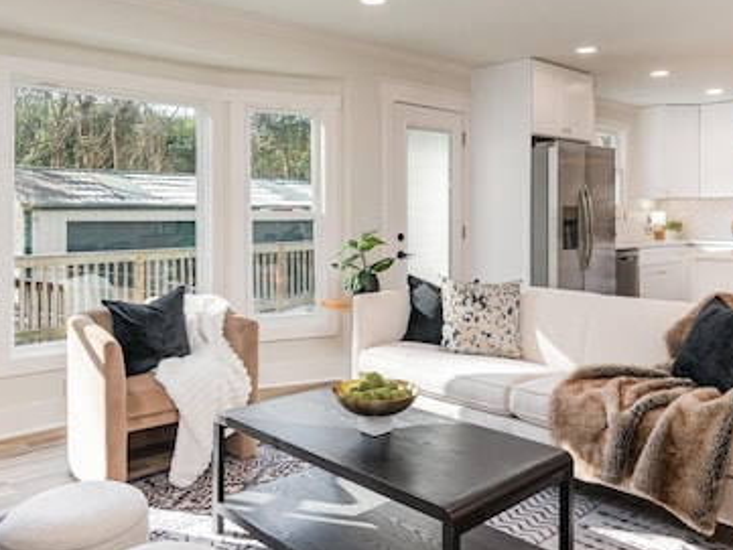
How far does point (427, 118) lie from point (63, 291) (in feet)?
9.84

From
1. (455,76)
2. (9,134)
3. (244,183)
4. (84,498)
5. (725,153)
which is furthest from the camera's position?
(725,153)

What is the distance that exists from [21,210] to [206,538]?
2.34 meters

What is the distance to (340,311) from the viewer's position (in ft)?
17.1

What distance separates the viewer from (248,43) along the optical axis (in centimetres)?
445

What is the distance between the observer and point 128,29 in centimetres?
394

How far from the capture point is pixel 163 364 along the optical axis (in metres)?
3.41

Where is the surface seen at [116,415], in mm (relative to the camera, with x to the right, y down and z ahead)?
(-1067, 596, 3051)

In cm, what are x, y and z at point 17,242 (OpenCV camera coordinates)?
(-201, -20, 406)

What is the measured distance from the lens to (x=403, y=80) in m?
5.33

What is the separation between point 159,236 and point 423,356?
2.00 metres

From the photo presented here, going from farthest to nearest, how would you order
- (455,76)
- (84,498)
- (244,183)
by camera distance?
(455,76) > (244,183) > (84,498)

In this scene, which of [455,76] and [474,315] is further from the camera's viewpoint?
[455,76]

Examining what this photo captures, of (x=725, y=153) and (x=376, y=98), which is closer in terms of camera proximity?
(x=376, y=98)

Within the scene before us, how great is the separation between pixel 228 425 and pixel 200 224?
2240mm

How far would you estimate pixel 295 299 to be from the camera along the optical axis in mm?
5164

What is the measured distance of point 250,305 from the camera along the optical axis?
16.2 feet

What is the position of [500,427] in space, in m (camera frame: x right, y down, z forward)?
(0.65, 0.73, 3.30)

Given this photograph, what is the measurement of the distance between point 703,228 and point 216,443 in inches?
275

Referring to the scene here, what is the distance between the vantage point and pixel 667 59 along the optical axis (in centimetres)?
535

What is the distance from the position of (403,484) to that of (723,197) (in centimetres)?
698

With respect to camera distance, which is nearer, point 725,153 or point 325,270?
point 325,270

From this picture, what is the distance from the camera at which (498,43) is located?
490 centimetres
